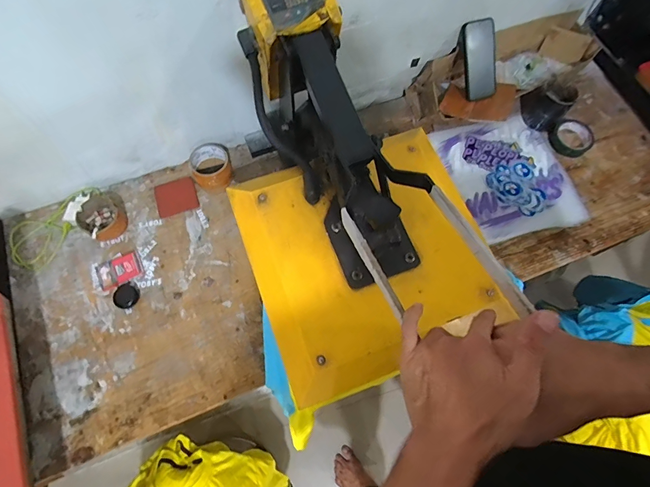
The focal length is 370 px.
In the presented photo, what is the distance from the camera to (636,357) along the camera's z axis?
0.313 metres

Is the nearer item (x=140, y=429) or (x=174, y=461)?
(x=140, y=429)

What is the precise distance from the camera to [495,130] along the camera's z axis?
0.935 m

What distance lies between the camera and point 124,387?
2.254 ft

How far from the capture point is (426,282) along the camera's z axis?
22.92 inches

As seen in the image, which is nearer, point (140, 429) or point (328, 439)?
point (140, 429)

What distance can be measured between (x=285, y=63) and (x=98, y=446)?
28.77 inches

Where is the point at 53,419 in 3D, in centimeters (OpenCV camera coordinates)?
(-49.7, 32.1, 66.2)

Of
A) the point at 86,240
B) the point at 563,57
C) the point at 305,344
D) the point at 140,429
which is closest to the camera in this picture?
the point at 305,344

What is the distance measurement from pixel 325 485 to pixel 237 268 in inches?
39.93

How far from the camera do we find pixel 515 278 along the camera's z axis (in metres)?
0.790

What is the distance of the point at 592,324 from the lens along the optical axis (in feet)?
3.071

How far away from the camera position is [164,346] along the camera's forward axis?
715 mm

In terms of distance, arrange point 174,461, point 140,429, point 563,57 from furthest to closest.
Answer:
point 563,57, point 174,461, point 140,429

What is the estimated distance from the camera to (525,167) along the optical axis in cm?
89.2

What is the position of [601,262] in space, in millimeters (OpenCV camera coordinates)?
(1110, 78, 1499)

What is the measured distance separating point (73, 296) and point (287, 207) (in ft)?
1.643

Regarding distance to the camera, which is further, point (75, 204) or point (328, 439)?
point (328, 439)

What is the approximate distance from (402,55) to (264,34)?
0.434m

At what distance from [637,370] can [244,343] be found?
598 millimetres

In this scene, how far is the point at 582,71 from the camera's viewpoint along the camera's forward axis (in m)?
1.025

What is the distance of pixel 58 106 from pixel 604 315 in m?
1.299

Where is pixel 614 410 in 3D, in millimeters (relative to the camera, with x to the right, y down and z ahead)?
(230, 133, 296)
